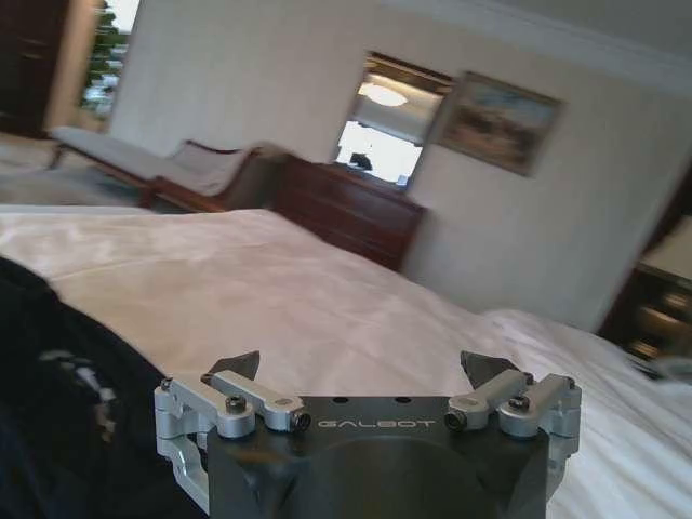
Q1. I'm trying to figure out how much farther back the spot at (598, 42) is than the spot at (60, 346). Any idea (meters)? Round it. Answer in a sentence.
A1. The front-to-back separation from the spot at (60, 346) back to the spot at (598, 42) is 2.6 meters.

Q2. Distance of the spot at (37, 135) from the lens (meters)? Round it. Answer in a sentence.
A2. The camera depth at the spot at (37, 135) is 4.4 meters.

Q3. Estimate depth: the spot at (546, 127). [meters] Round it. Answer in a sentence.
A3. The spot at (546, 127) lies at roughly 3.2 meters from the camera.

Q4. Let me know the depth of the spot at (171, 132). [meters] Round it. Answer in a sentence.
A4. From the viewpoint of this photo, the spot at (171, 132) is 4.0 meters away.

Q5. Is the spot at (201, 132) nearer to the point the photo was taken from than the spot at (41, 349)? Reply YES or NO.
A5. NO

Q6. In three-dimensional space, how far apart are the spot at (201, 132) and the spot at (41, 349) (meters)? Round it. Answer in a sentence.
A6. A straight line from the spot at (201, 132) to the spot at (41, 349) would be 3.9 meters long.

